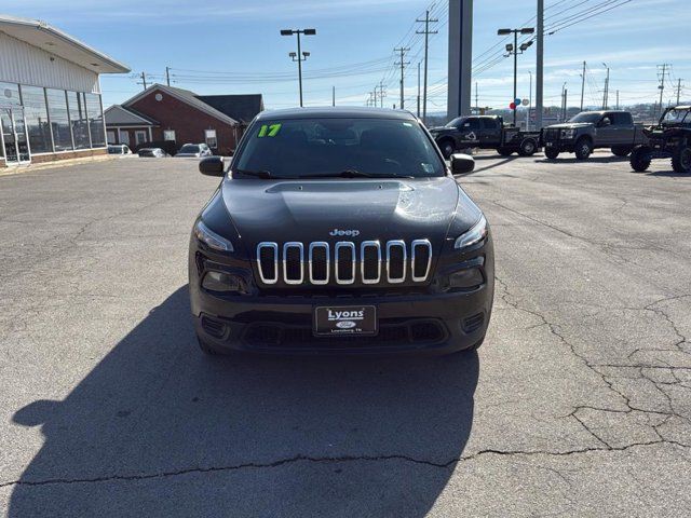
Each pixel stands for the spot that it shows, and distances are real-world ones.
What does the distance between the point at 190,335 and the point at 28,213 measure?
8.19m

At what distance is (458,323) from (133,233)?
22.1 feet

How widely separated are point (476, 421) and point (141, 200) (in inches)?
448

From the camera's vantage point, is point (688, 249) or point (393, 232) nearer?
point (393, 232)

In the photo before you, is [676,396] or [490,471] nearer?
[490,471]

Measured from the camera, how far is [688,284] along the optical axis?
19.4 ft

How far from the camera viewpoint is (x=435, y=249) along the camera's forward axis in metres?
3.31

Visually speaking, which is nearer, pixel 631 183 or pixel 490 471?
pixel 490 471

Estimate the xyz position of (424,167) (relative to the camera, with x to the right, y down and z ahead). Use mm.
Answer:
(626, -720, 4691)

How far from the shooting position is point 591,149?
2630 cm

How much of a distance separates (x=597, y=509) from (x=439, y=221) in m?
1.68

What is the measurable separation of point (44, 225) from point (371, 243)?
323 inches

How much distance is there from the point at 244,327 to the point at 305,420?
2.01 feet

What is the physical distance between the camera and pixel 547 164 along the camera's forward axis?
23.9 m

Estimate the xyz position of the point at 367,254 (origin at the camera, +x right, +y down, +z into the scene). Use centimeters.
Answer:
(12, -3, 322)

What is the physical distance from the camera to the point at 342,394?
142 inches

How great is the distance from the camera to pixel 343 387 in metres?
3.69

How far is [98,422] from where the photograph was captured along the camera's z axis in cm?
327

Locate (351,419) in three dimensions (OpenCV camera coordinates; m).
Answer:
(0.03, 0.89, 3.30)

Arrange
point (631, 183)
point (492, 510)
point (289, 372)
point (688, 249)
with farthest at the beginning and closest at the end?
point (631, 183), point (688, 249), point (289, 372), point (492, 510)

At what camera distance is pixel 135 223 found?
32.0 ft

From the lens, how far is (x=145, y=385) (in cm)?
372

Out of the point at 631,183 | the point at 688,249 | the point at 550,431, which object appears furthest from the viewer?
the point at 631,183
